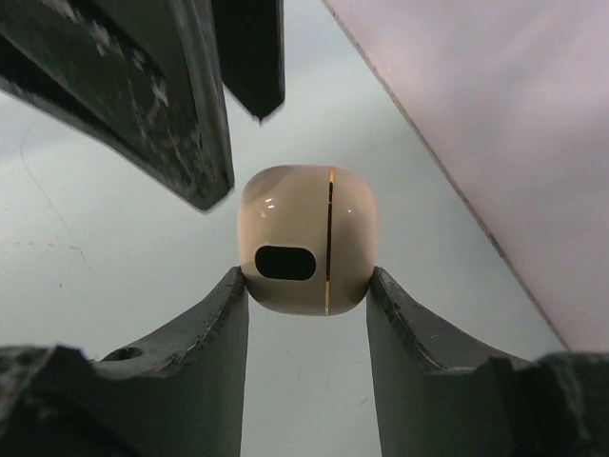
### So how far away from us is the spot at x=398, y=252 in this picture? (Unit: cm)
Roughly 45.0 cm

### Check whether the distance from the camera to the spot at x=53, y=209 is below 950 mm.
Yes

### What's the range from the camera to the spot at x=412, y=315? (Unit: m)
Roughly 0.097 m

